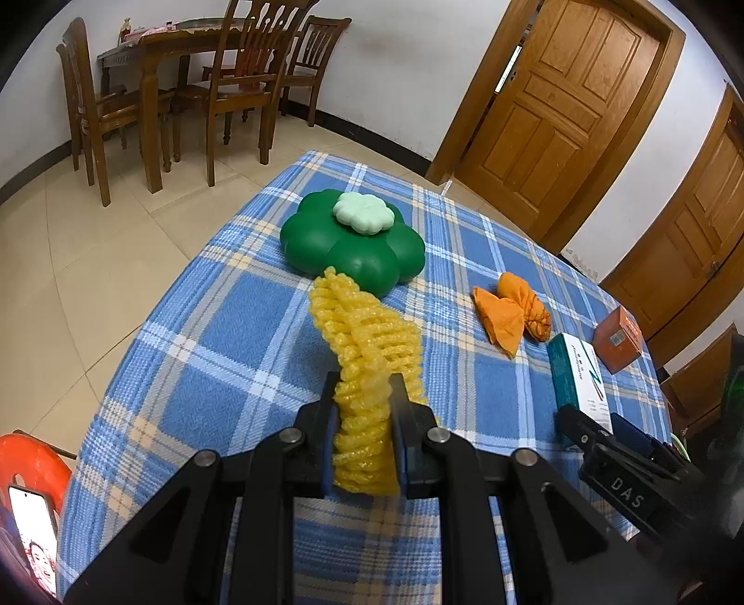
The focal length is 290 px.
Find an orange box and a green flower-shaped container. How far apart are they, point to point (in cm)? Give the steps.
Orange box: pixel (610, 332), depth ≈ 20.4 cm
Green flower-shaped container: pixel (316, 242), depth ≈ 15.8 cm
Difference in the image plane ≈ 27.3 cm
Depth difference = 20.4 − 15.8 = 4.6 cm
Total distance = √(difference in the image plane² + depth difference²) = √(27.3² + 4.6²) = 27.7 cm
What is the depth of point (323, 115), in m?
1.777
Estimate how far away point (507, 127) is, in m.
1.455
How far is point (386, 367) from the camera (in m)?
0.101
